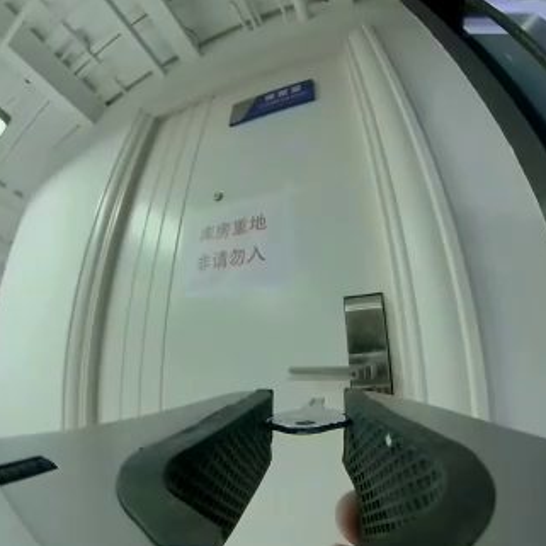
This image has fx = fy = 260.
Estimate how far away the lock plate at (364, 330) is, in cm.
43.1
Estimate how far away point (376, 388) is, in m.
0.380
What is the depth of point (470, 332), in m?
0.326
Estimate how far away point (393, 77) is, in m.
0.549
